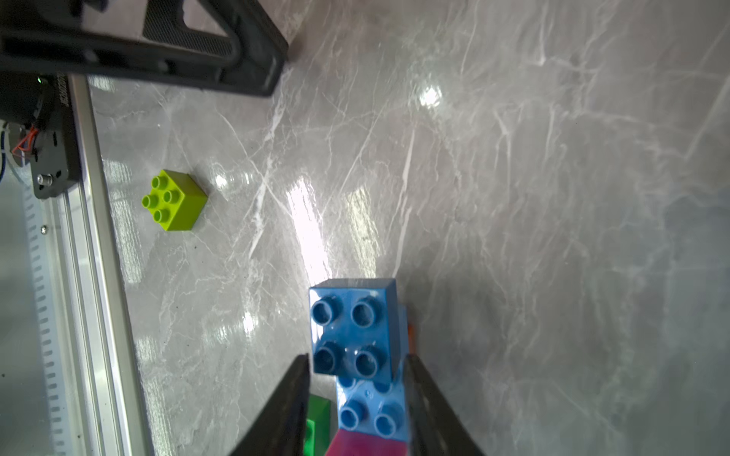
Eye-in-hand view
Query: Side offset from my fingertips to the blue brick at pixel (353, 306)? Give it in centimetres. Digits only. Count right as positive.
Result: -0.2
Query: Give me the fingertip distance to the green brick at pixel (176, 200). Give it in centimetres. Digits only.
Result: 17.0
Query: How far in front of the tool tip does the blue brick at pixel (353, 306) sit along the gripper's axis, ignoring sideways offset? Give it in centimetres. Digits only.
Result: 0.6
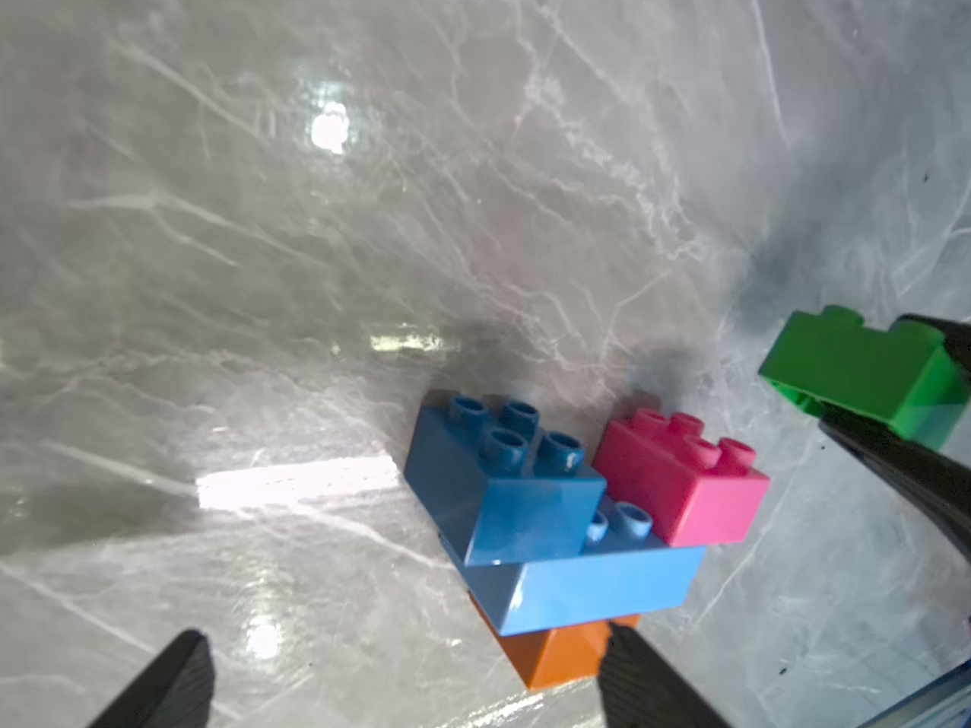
Query: Side offset from my fingertips to the green brick? Give it in centimetres. Digits only. Count right as positive.
Result: +11.2
Query: How far in front of the tool tip does the green brick sit along the gripper's axis, ignoring sideways offset? Give it in centimetres. Digits only.
Result: 4.3
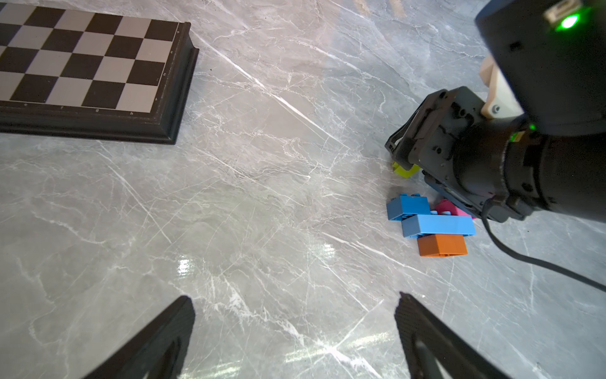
Query: Side offset from my fingertips to the chessboard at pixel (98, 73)? Give it in centimetres. Digits only. Count right as positive.
Result: -22.9
Query: How far in front of the tool tip does the chessboard sit along the gripper's axis, ignoring sideways offset? Give it in centimetres. Digits only.
Result: 21.2
